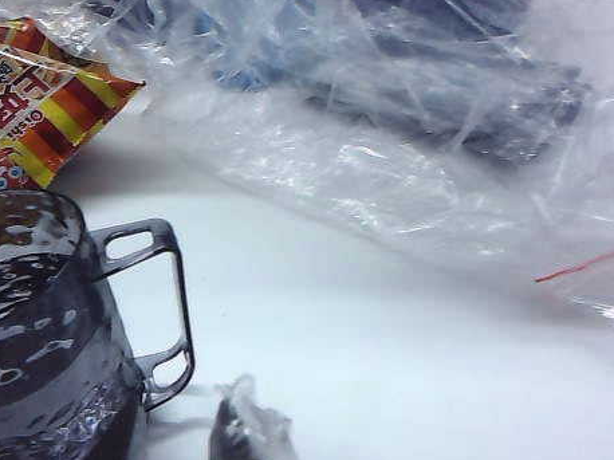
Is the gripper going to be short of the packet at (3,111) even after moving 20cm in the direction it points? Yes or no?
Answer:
yes
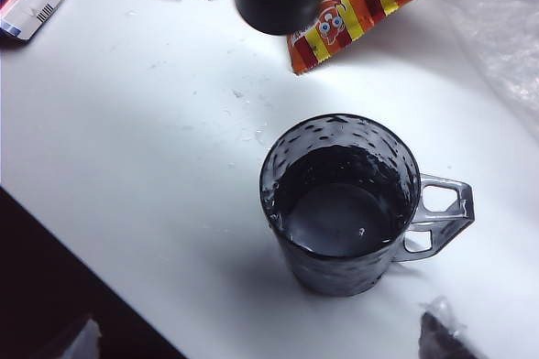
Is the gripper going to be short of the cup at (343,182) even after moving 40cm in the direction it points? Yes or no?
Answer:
no
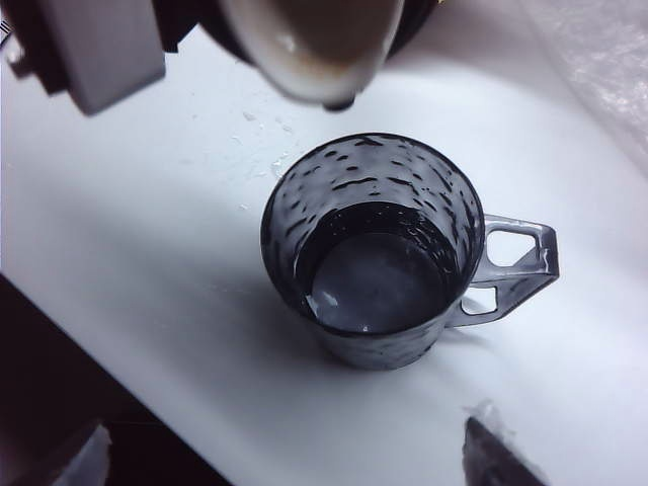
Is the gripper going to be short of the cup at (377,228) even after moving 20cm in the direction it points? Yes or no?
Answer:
no
